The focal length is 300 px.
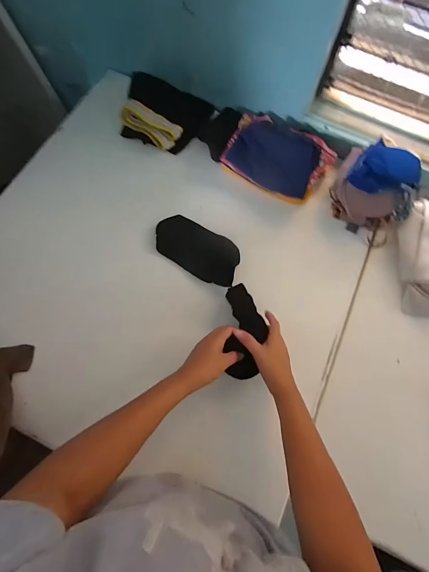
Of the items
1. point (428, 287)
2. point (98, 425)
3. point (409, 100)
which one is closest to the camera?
point (98, 425)

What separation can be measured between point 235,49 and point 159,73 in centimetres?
19.6

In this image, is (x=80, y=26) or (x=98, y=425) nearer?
(x=98, y=425)

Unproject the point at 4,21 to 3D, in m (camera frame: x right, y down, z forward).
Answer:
(-0.437, -0.561, 0.603)

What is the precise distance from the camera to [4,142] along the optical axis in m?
0.827

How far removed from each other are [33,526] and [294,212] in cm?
58.7

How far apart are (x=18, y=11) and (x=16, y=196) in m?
0.393

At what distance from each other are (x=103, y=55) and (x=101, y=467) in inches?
32.43

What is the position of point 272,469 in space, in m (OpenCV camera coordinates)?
(0.108, 0.321, 0.571)

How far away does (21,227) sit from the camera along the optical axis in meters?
0.632

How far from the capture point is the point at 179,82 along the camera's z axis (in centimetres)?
71.1

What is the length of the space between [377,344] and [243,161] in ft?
1.670

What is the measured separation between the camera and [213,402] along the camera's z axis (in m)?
0.610

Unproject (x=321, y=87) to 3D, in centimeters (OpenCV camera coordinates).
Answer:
(23.8, -43.9, 59.5)

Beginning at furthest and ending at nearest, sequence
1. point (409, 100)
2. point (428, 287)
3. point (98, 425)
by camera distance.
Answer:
1. point (409, 100)
2. point (428, 287)
3. point (98, 425)

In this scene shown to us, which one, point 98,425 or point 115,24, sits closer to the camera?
point 98,425

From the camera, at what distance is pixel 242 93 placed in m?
0.712

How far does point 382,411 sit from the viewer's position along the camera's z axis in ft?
2.172

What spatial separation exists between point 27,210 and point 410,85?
0.885 metres

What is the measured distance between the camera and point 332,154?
62.9 centimetres

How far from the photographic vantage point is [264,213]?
2.099 ft

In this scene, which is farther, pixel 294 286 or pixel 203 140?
pixel 203 140

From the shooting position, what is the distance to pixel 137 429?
0.406m
